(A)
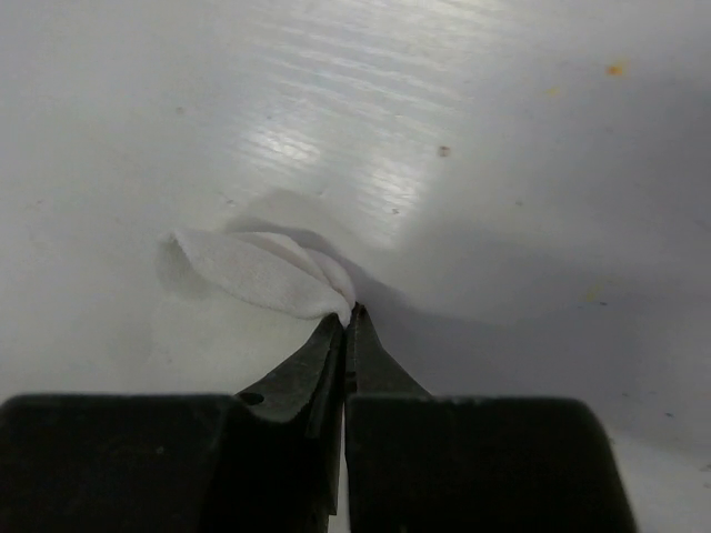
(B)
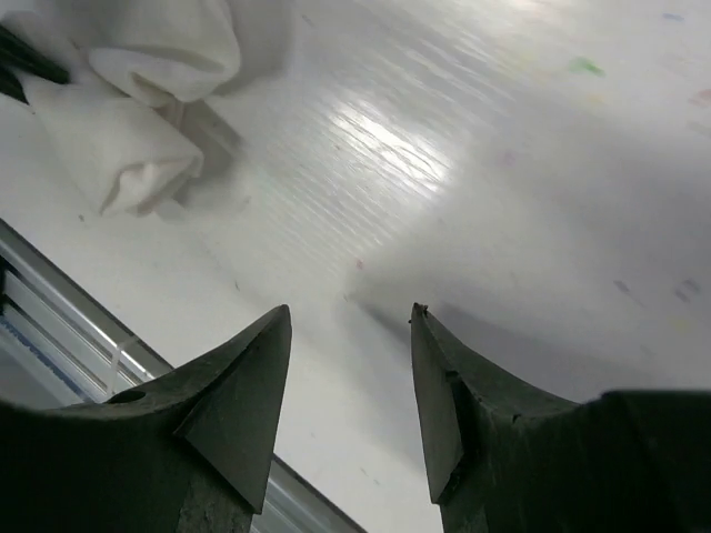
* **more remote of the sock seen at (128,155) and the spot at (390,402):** the spot at (390,402)
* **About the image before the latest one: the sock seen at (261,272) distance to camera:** 13.7 cm
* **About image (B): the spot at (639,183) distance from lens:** 12.0 cm
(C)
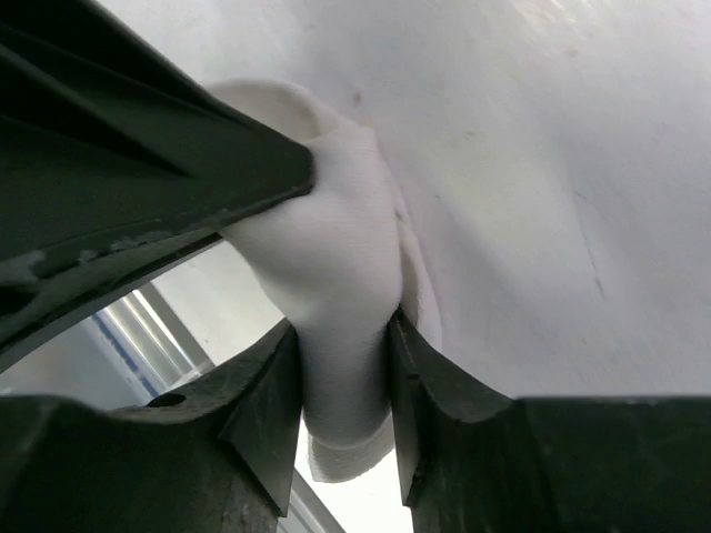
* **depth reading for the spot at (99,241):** 6.6 cm
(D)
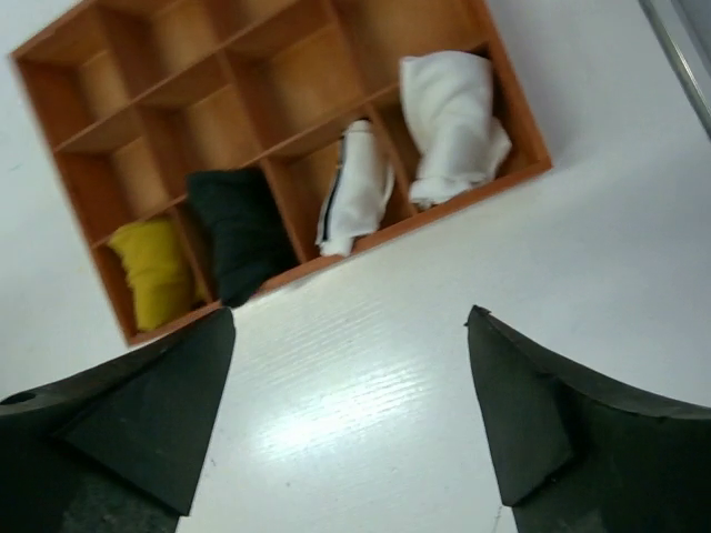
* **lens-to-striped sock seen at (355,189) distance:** 28.9 cm
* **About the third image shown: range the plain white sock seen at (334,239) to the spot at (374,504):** 15.6 cm
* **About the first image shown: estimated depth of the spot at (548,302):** 12.5 cm
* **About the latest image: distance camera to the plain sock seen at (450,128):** 27.6 cm
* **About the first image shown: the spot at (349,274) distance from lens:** 14.3 cm
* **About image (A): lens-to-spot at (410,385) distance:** 8.3 cm
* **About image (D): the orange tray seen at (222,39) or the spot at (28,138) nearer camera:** the orange tray seen at (222,39)
